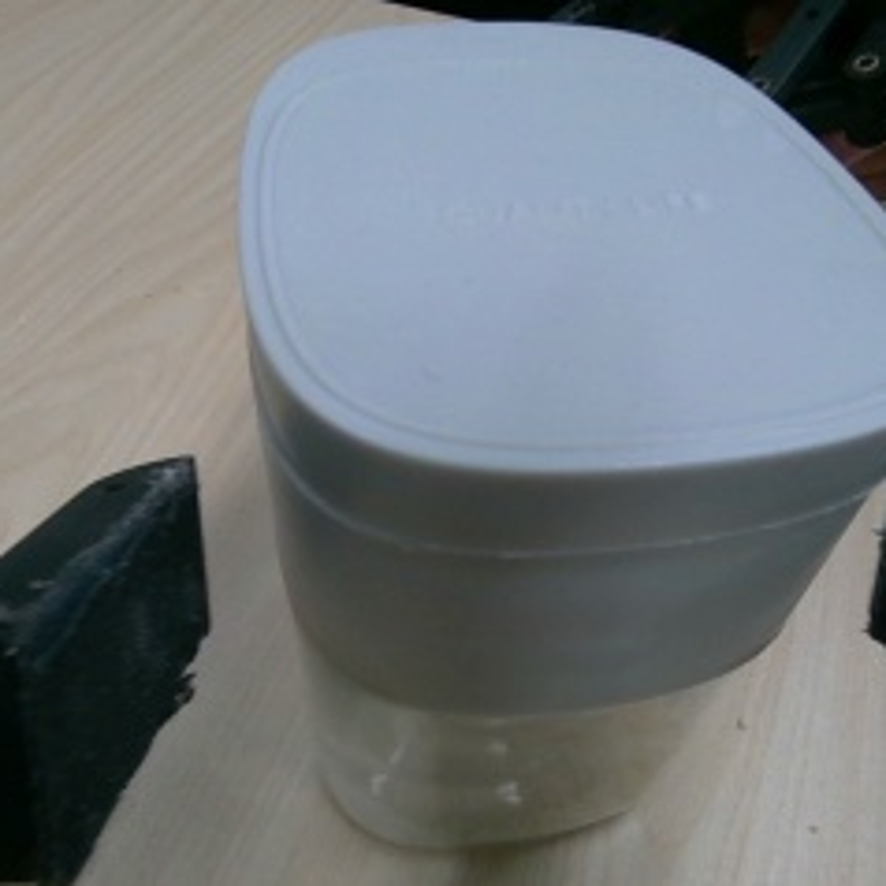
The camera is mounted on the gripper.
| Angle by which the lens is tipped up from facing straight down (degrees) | 42 |
